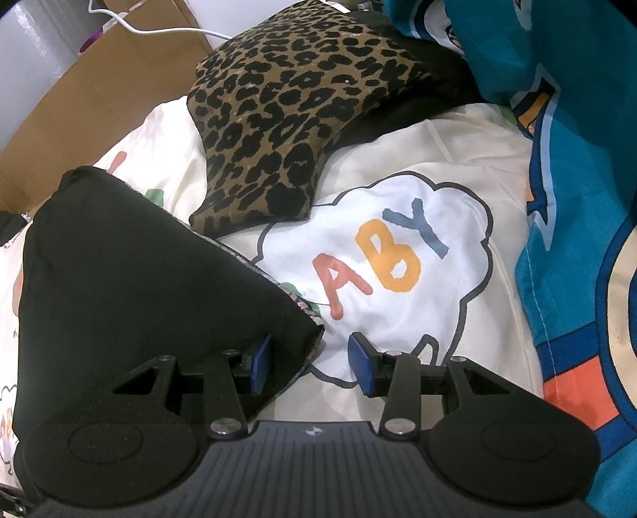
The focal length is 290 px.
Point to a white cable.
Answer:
[159, 31]

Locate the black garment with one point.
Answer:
(131, 279)

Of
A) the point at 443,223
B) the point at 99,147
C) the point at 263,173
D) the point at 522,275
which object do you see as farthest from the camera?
the point at 99,147

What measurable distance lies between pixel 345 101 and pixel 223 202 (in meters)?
0.117

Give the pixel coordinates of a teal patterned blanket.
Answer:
[577, 159]

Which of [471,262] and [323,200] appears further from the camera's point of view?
[323,200]

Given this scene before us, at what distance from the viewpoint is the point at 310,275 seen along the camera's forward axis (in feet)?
0.606

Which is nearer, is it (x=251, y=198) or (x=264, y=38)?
(x=251, y=198)

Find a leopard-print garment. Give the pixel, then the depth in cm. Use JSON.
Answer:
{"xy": [287, 119], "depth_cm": 20.3}

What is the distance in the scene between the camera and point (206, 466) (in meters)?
0.043

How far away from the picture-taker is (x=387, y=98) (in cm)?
18.7

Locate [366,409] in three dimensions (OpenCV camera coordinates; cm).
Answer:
(2.6, 7.1, 13.5)

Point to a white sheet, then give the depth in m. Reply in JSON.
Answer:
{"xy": [398, 255], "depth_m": 0.173}

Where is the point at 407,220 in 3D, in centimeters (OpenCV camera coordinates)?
(5.9, -3.1, 17.8)

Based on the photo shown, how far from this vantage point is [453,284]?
0.144 m

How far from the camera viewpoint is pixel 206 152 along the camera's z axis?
241mm

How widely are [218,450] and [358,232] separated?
0.155 metres

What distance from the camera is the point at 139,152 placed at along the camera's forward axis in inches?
14.13

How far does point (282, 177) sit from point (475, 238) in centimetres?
12.8

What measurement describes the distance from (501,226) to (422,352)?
92mm

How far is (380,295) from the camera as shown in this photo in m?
0.165

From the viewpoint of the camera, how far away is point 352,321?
16.3 centimetres
